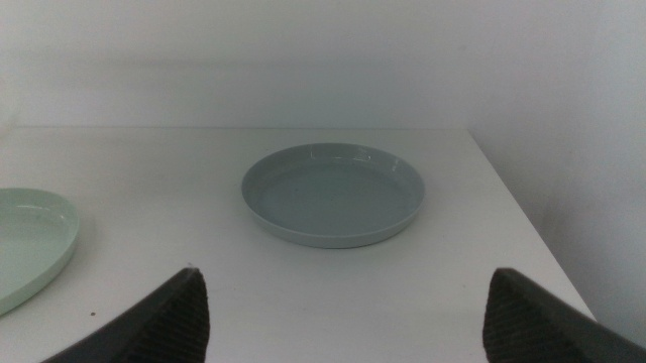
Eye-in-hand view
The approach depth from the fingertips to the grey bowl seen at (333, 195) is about 0.345 meters.
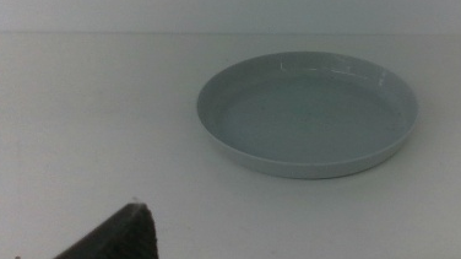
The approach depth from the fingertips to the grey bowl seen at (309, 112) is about 0.350 meters.
